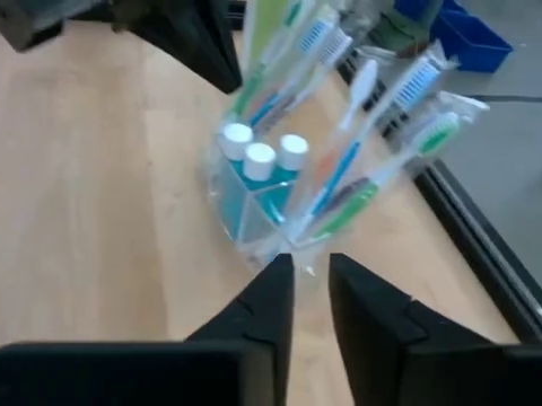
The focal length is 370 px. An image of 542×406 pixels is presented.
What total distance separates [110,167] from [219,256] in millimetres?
148

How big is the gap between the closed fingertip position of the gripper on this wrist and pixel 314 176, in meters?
0.172

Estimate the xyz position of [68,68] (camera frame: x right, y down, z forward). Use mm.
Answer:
(-252, -168, 454)

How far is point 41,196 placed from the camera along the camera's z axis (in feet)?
1.073

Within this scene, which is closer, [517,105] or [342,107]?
[342,107]

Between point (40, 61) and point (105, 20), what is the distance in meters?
0.138

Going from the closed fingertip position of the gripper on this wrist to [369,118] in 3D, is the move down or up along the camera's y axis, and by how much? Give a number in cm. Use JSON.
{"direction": "up", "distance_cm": 7.4}

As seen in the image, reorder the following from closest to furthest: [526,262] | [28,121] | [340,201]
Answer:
[340,201] → [28,121] → [526,262]

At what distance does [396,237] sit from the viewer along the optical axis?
379 mm

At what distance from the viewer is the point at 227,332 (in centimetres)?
6.1

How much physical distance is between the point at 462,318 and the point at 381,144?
0.644 ft

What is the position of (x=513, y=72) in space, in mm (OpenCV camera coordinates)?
(1945, -1047, 2887)

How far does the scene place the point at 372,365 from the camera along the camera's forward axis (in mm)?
71

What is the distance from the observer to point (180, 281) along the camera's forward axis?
302 mm

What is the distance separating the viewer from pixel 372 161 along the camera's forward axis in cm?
25.3

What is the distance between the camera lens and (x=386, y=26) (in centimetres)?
263.9

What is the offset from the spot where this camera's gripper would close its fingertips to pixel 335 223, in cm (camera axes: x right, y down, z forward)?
(3.6, -0.4, 15.9)

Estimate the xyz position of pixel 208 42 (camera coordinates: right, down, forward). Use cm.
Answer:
(-3.9, -9.9, 22.5)

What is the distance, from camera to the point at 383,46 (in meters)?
2.629

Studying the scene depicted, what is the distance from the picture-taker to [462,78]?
262.8 centimetres

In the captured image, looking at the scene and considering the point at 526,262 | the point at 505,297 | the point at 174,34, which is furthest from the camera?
the point at 526,262

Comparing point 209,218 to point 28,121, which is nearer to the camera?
point 209,218

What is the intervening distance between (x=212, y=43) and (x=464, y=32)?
125.61 inches

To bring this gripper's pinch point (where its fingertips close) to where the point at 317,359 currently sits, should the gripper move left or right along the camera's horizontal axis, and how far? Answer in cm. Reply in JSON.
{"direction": "right", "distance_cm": 2.5}

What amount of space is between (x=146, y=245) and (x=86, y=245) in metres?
0.048

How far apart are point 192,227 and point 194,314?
0.084 m

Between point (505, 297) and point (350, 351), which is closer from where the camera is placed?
point (350, 351)
